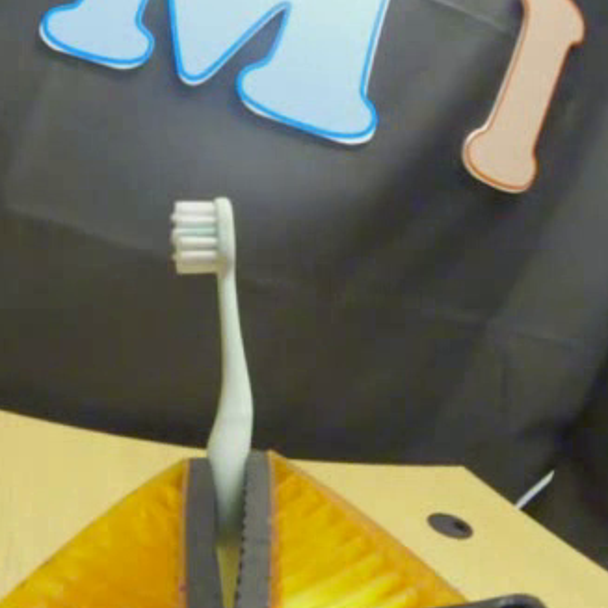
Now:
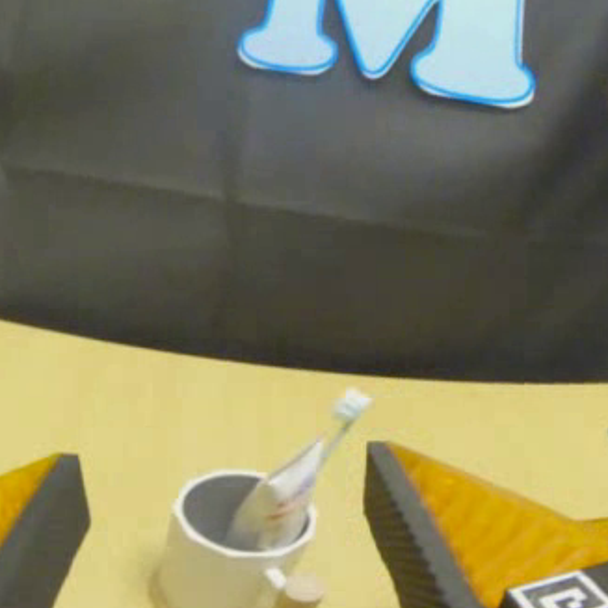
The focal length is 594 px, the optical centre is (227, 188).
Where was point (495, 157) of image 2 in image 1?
[317, 198]
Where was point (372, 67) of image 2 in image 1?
[192, 72]
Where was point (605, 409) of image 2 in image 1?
[424, 496]
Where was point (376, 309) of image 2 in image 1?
[146, 359]
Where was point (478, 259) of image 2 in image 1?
[276, 313]
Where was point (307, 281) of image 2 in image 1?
[67, 316]
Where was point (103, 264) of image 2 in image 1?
out of view
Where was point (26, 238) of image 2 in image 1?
out of view
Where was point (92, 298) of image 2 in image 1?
out of view
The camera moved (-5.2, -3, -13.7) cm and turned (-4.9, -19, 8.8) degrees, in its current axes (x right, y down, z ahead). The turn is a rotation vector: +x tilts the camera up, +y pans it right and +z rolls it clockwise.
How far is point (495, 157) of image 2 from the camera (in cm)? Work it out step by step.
Match in image 1: (317, 198)
Lens distortion: too large to triangulate
Estimated depth ≈ 77.6 cm
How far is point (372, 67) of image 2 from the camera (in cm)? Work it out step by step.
Match in image 1: (192, 72)
Lens distortion: too large to triangulate
Estimated depth ≈ 78.1 cm
